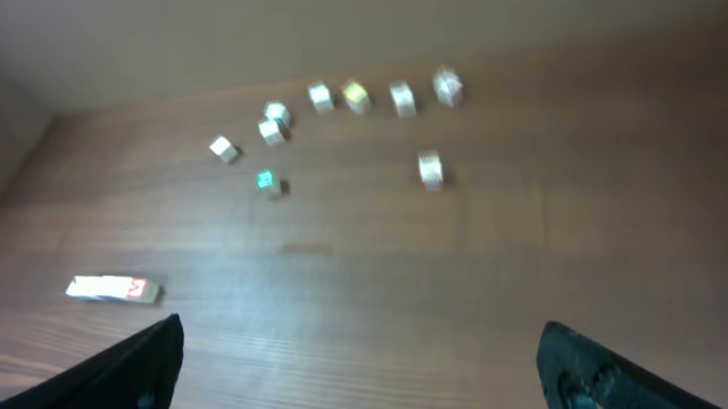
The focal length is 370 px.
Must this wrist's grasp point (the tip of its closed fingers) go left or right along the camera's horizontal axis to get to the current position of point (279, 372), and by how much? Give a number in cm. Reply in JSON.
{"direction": "left", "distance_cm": 10.3}

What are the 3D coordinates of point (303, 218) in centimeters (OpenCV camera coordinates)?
(-9.0, 2.4, 57.9)

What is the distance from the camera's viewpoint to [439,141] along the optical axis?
1.929 feet

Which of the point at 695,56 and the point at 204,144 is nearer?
the point at 695,56

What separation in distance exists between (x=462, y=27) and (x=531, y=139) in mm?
233

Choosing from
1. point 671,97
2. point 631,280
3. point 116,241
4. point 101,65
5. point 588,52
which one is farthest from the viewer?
point 101,65

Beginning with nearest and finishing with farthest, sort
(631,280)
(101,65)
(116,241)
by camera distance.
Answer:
(631,280) < (116,241) < (101,65)

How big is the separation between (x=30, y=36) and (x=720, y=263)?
3.893ft

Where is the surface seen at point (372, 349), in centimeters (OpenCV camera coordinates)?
(1.5, 18.0, 45.4)

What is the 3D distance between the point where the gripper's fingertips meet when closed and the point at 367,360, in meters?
0.387

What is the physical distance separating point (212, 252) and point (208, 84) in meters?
0.411

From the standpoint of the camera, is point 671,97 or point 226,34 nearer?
point 671,97

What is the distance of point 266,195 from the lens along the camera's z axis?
2.029ft

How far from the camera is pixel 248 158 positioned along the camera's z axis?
26.67 inches

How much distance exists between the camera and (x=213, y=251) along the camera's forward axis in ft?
1.936

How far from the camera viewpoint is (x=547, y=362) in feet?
0.297

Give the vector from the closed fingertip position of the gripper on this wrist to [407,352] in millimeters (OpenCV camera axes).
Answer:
(57, 145, 347)

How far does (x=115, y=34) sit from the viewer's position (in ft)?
2.336

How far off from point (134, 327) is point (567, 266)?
0.614 meters

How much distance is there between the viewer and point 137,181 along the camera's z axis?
724 millimetres

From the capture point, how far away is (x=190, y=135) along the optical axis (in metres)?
0.754

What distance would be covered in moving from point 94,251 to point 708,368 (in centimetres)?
87.7

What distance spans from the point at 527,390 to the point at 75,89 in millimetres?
1076

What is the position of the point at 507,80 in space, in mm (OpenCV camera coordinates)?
(247, -207, 616)

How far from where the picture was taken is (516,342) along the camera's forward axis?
418mm

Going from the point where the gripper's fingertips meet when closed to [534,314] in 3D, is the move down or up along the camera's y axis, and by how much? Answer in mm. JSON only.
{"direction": "down", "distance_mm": 95}

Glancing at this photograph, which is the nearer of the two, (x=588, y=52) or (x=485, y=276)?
(x=485, y=276)
